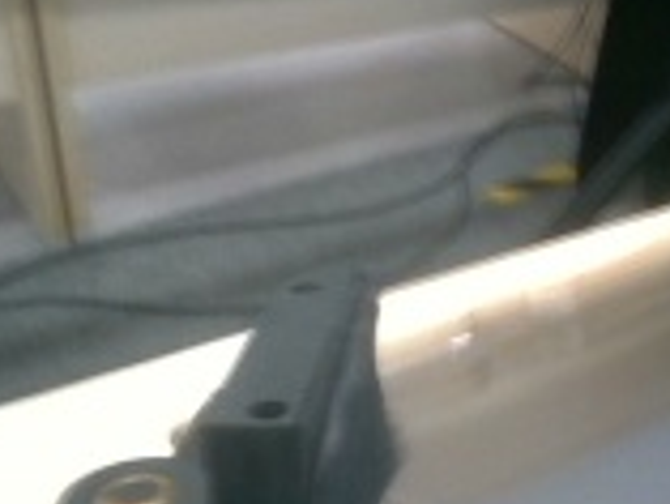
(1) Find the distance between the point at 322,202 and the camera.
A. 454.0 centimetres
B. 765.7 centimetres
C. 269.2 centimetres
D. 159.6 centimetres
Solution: D. 159.6 centimetres
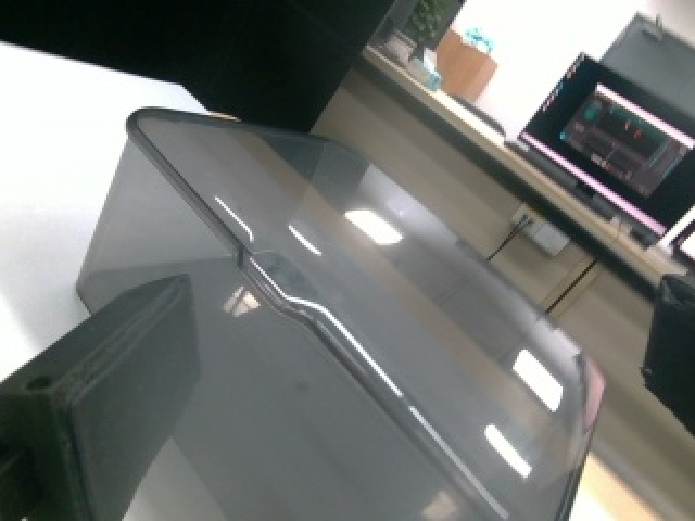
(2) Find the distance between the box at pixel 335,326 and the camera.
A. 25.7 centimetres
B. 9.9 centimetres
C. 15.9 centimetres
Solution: C. 15.9 centimetres
